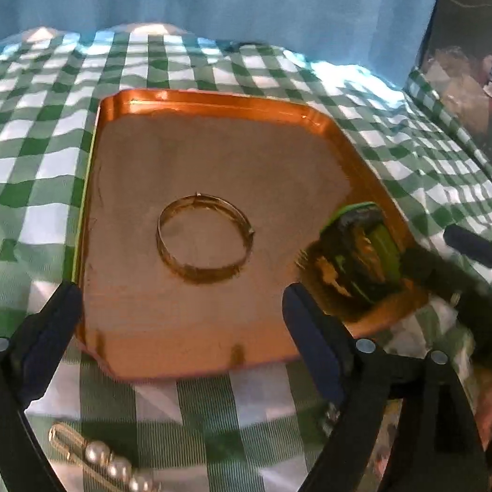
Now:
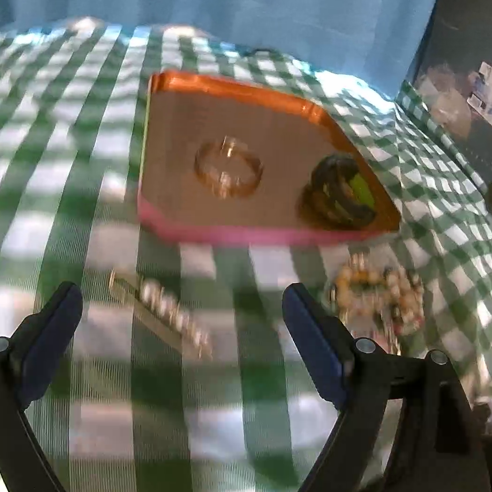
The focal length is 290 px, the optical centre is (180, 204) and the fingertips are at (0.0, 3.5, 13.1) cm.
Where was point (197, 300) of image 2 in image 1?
[157, 460]
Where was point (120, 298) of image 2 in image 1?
[64, 457]
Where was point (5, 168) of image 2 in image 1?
out of view
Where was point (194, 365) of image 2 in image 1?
out of view
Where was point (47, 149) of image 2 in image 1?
out of view
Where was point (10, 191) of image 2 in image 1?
out of view
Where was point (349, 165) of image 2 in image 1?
[371, 219]
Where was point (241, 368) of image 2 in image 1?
out of view
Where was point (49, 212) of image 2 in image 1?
out of view
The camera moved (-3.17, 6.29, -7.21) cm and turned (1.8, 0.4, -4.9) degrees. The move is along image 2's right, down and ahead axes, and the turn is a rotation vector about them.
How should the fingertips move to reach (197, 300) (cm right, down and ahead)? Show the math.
Same point in image 1: (157, 460)
Lens distortion: too large to triangulate
Depth ~ 16.7 cm
Right of the camera ~ 1.0 cm
Down from the camera ~ 5.8 cm
From the fingertips = (right, down, depth) - fingertips = (1.0, 5.8, 16.7) - (0.0, 3.5, 13.1) = (1.0, 2.3, 3.6) cm
Between the fingers? no
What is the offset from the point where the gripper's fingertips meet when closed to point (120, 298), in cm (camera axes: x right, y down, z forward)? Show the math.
Same point in image 1: (64, 457)
Lens distortion: too large to triangulate
Depth ~ 16.0 cm
Right of the camera ~ -3.5 cm
Down from the camera ~ 5.5 cm
From the fingertips = (right, down, depth) - fingertips = (-3.5, 5.5, 16.0) - (0.0, 3.5, 13.1) = (-3.5, 2.0, 2.9) cm
Between the fingers? no
